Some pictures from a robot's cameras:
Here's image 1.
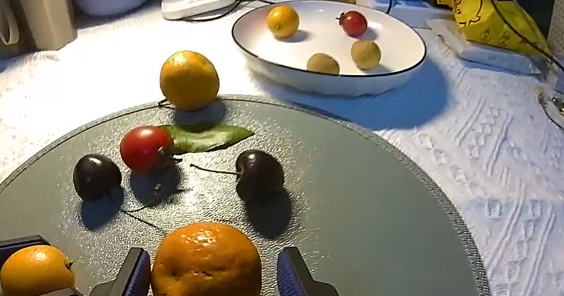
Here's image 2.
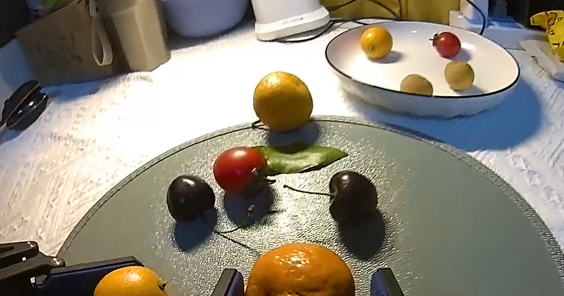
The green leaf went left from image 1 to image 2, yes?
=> no
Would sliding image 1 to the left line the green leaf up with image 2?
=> no
